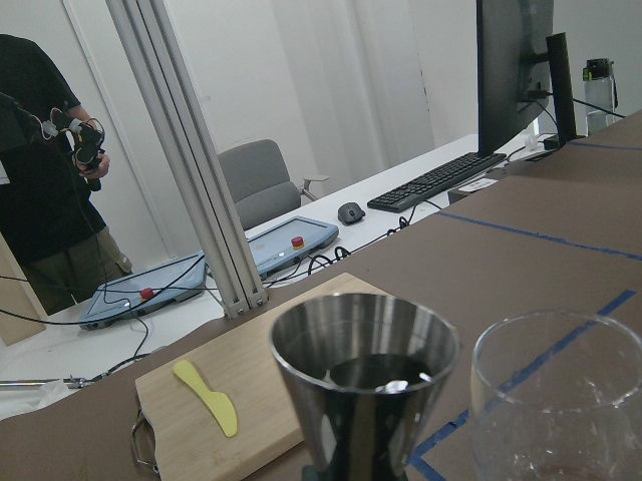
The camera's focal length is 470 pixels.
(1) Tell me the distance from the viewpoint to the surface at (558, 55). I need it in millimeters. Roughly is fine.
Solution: 1098
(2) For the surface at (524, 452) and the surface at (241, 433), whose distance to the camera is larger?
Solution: surface at (241, 433)
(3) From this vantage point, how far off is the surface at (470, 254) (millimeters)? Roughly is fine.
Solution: 697
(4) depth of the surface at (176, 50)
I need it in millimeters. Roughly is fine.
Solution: 588
